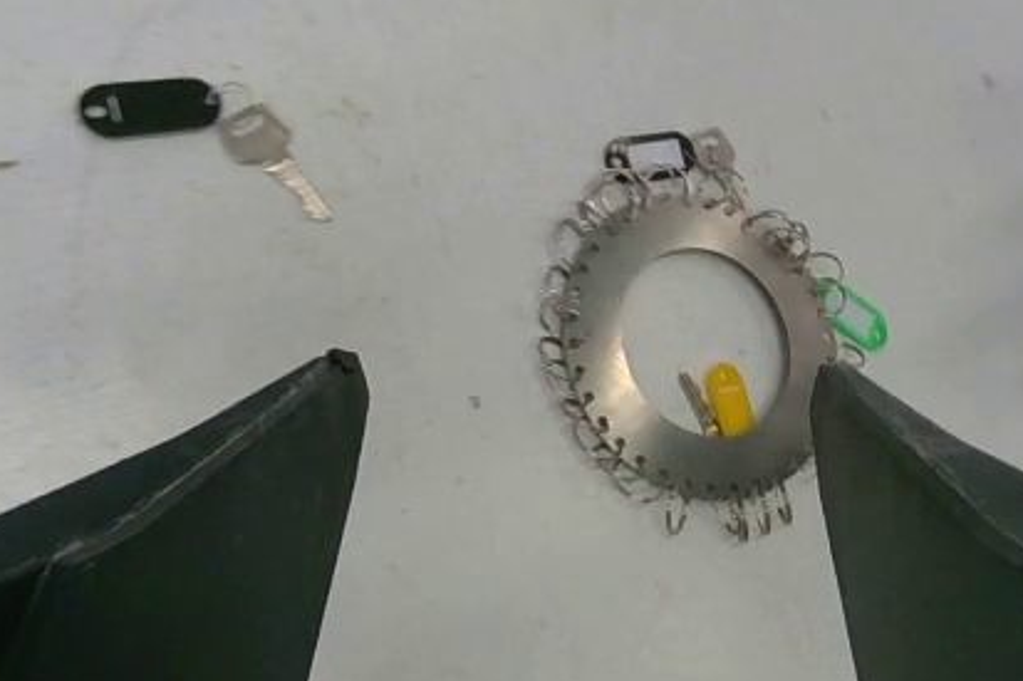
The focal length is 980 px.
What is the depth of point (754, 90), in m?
0.501
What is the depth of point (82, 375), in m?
0.318
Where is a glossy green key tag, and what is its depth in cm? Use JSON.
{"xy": [858, 320], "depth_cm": 48.4}
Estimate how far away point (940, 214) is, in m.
0.539
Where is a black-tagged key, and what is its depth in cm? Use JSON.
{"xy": [137, 107], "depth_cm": 34.8}
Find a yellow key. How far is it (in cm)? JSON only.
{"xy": [726, 387], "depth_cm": 43.0}
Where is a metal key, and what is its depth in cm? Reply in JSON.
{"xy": [253, 134], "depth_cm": 36.9}
